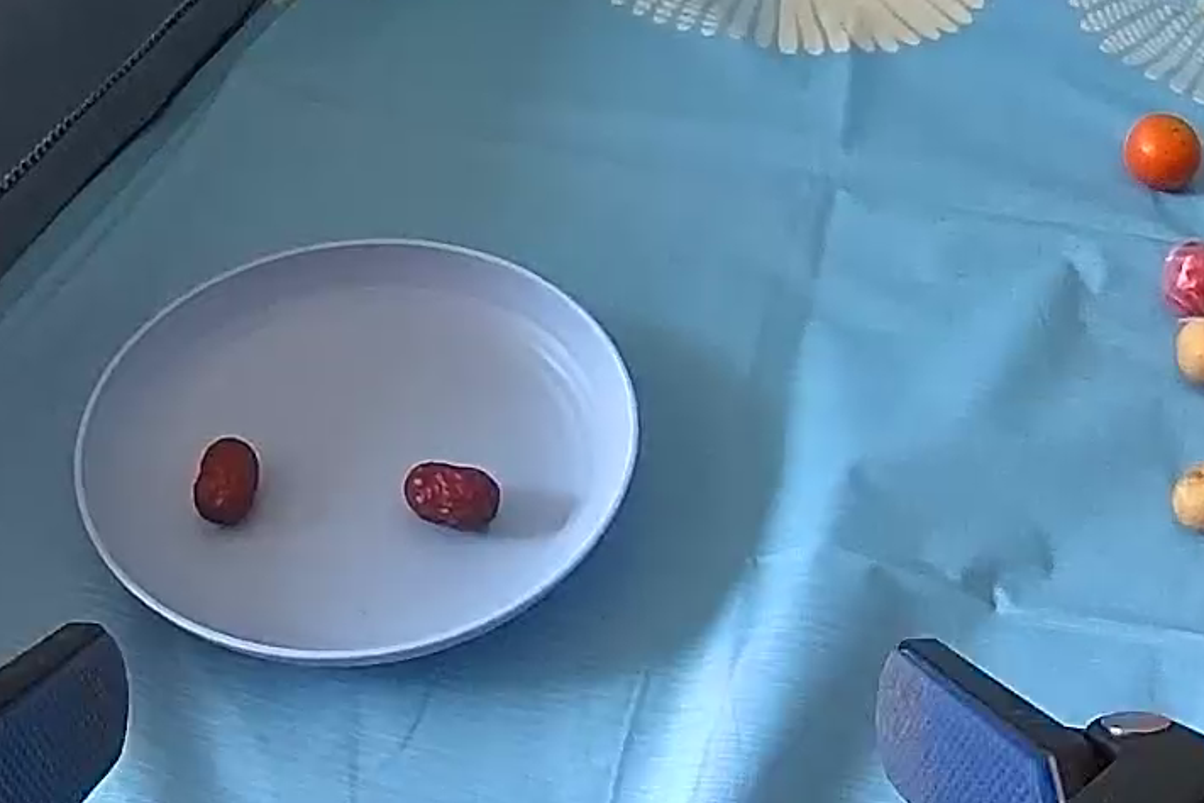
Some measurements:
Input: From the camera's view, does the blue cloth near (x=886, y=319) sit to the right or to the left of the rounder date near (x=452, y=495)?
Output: right
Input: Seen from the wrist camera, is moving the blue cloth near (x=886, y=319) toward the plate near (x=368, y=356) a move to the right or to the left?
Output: left
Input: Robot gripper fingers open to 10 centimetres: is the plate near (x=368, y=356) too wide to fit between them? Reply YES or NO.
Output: YES
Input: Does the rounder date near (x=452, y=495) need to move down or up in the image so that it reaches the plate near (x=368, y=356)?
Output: up
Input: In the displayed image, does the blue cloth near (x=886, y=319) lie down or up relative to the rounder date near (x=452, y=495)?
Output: up
